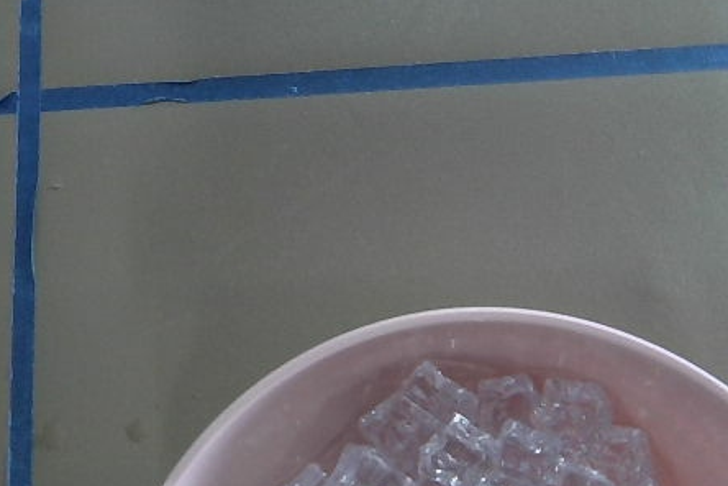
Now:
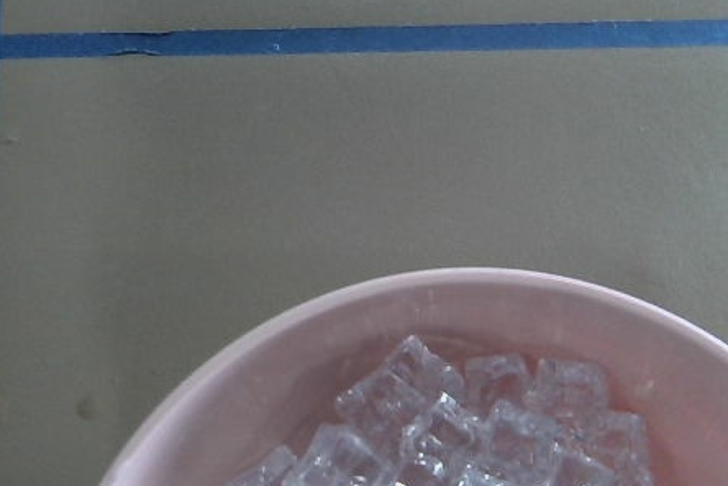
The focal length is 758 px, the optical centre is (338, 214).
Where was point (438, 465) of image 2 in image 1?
[454, 479]
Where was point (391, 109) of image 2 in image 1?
[403, 144]
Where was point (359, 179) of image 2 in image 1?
[376, 211]
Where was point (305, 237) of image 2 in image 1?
[328, 267]
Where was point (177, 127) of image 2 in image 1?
[206, 169]
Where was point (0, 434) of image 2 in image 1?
[58, 456]
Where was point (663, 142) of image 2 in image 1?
[663, 164]
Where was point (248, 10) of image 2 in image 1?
[267, 57]
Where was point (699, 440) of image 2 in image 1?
[694, 454]
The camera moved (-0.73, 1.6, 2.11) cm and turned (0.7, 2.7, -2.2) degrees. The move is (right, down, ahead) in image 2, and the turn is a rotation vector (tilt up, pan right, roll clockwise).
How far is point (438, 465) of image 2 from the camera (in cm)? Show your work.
In image 1: (454, 479)
Lens distortion: small
Corrected for the turn = (454, 479) rotated by (-0.7, -2.7, 2.2) degrees = (408, 491)
Disparity in x = 408 - 438 = -30 px
Pixels from centre = 408 - 338 = 70 px
Depth = (focal length * move right - pixels from centre * move ahead) / disparity = (758 * (-0.73) - 70 * 2.11) / (-30) = (-553.34 - 147.7) / (-30) = -701.04 / (-30) = 23.4 cm
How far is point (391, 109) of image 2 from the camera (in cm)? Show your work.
In image 1: (403, 144)
Lens distortion: small
Corrected for the turn = (403, 144) rotated by (-0.7, -2.7, 2.2) degrees = (370, 155)
Disparity in y = 155 - 109 = 46 px
Pixels from centre = 155 - 214 = -59 px
Depth = (focal length * move down - pixels from centre * move ahead) / disparity = (758 * 1.6 - (-59) * 2.11) / 46 = (1212.8 - (-124.49)) / 46 = 1337.29 / 46 = 29.1 cm
